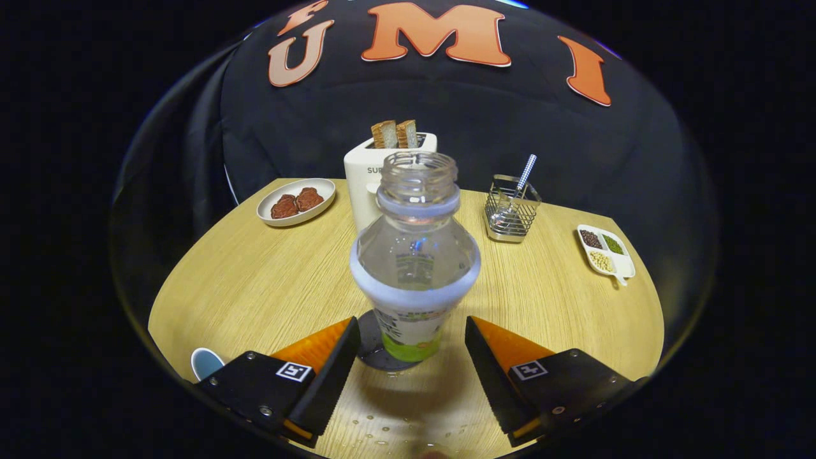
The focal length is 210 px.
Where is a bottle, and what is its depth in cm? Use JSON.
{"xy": [415, 263], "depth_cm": 8.8}
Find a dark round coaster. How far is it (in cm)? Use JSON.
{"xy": [372, 352], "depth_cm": 16.7}
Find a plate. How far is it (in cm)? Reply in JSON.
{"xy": [321, 183], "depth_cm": 47.7}
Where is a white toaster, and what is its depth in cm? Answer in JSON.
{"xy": [364, 160], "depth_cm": 23.3}
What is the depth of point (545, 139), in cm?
36.2
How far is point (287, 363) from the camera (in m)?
0.065
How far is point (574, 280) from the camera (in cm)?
26.0
